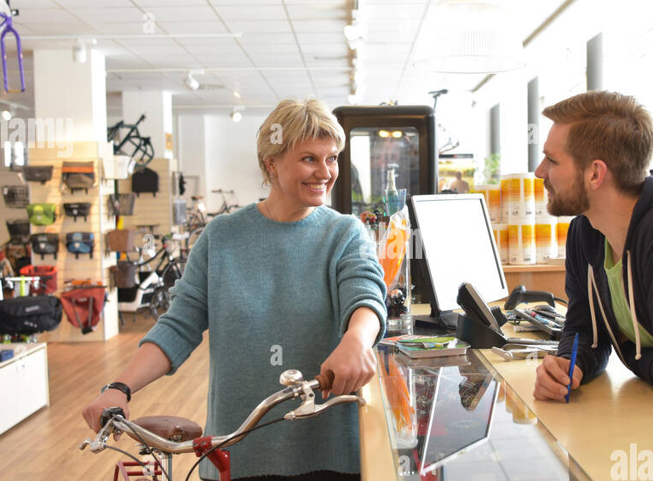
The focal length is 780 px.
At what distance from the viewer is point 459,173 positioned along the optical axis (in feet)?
18.5

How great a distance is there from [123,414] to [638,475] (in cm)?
95

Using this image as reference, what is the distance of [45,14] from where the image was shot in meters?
8.25

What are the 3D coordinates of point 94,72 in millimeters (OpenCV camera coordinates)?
(-2790, -2019, 9889)

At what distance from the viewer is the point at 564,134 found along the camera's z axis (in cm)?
186

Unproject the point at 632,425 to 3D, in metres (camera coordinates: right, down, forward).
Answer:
(0.61, 0.36, 1.47)

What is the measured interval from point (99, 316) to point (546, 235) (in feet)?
21.4

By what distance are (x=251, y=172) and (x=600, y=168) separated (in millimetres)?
17105

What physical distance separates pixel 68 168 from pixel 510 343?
8.17 metres

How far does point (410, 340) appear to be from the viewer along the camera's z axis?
247 centimetres

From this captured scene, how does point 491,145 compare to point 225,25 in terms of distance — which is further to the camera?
point 491,145

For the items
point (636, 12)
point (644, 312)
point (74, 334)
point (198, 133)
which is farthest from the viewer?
point (198, 133)

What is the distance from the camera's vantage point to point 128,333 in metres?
10.4

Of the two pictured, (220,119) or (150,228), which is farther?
(220,119)

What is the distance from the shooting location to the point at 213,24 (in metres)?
8.81

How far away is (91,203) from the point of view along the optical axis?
31.9ft

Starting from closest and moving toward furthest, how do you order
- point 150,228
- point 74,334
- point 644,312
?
1. point 644,312
2. point 74,334
3. point 150,228

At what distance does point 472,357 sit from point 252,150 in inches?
625

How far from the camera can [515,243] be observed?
12.5 feet

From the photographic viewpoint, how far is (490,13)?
3164 millimetres

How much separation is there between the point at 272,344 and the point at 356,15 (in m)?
6.64

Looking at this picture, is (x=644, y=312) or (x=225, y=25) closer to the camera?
(x=644, y=312)

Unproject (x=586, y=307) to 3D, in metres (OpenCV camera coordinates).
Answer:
(0.69, 0.18, 2.02)
